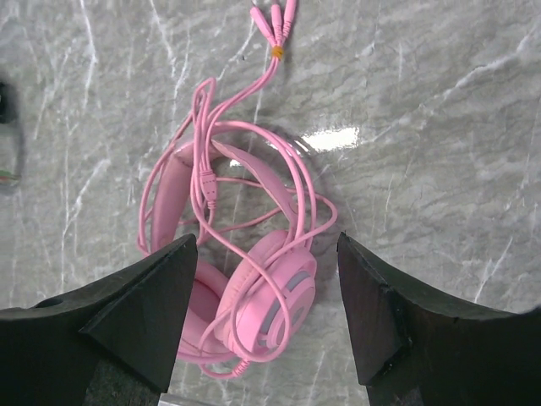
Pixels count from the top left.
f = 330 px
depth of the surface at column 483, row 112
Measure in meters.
approximately 0.243 meters
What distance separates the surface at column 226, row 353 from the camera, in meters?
approximately 0.256 meters
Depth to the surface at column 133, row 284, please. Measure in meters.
approximately 0.090 meters
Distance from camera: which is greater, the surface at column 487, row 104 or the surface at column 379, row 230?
the surface at column 379, row 230
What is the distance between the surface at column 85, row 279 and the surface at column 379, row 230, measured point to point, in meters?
approximately 0.424 meters
